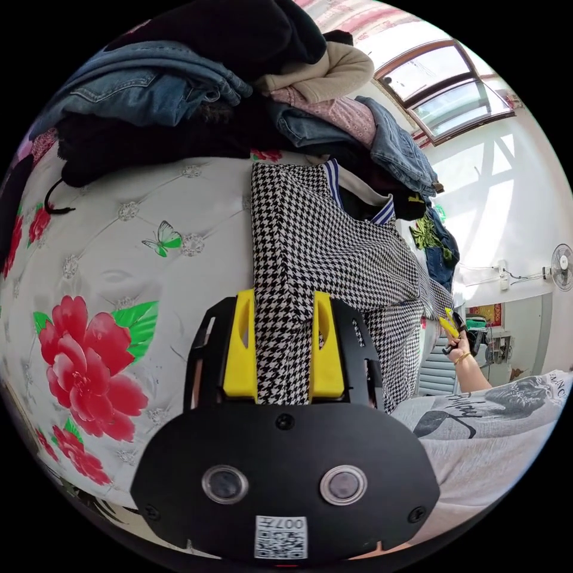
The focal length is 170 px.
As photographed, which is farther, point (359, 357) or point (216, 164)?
point (216, 164)

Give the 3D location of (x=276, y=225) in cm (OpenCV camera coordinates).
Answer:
(-1.5, -8.6, 20.7)

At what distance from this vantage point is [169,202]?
17.4 centimetres

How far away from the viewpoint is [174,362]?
0.155m

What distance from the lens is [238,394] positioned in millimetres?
60

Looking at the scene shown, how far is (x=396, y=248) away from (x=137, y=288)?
49.2 centimetres

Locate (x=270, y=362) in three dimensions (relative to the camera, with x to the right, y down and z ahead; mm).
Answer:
(-20, 79, 179)

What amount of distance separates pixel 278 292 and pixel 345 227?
200 millimetres

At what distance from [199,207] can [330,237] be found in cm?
20.8

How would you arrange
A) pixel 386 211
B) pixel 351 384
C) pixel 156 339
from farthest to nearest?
pixel 386 211, pixel 156 339, pixel 351 384

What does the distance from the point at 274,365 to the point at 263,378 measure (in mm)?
20

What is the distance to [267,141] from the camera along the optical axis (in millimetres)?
244

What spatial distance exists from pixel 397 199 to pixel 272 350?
56.4 centimetres

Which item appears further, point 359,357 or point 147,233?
point 147,233

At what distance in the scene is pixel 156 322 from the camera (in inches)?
5.99

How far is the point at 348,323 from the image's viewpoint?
9.2 cm

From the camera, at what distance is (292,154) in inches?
11.92

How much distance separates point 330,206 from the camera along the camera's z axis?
0.268m

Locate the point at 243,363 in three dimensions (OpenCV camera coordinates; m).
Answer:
(-0.021, 0.033, 0.071)

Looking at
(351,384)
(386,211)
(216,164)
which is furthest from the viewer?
(386,211)

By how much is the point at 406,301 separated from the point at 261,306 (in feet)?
1.264

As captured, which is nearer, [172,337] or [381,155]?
[172,337]

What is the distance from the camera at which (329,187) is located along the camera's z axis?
0.288 metres
